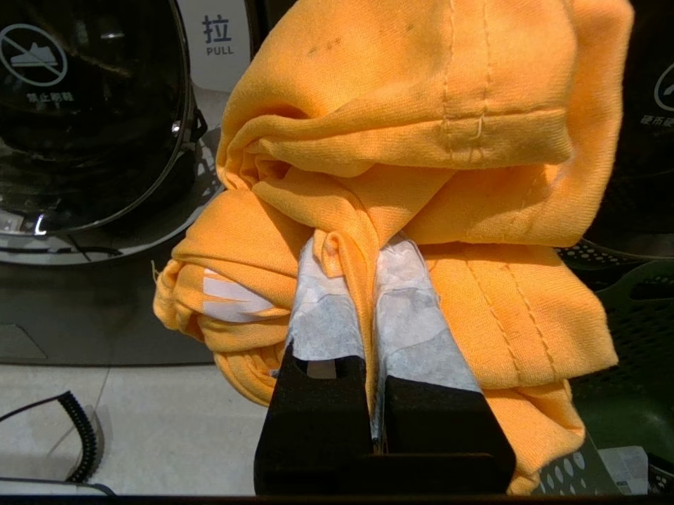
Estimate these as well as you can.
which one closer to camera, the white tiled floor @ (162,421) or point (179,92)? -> Point (179,92)
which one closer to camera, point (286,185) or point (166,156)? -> Point (286,185)
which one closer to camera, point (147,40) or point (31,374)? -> Point (147,40)
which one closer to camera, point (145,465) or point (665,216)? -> Point (665,216)
